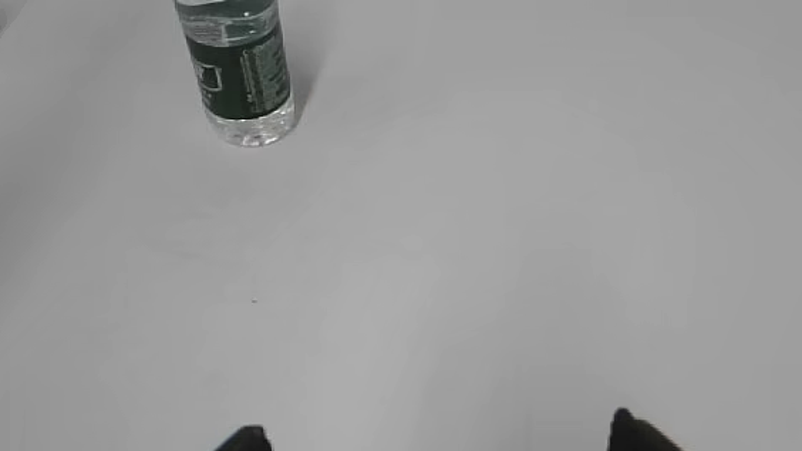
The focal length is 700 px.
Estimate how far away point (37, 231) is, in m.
0.428
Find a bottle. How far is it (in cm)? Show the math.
Location: (241, 71)
Opposite edges: (195, 77), (286, 61)
Size in pixels = √((286 − 195)² + (77 − 61)²) = 92 px
True size ≈ 5.5 cm
Depth = focal length × true size / size in pixels = 700 × 5.5 / 92 = 41.8 cm
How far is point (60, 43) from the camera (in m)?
0.522
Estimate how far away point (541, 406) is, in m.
0.380
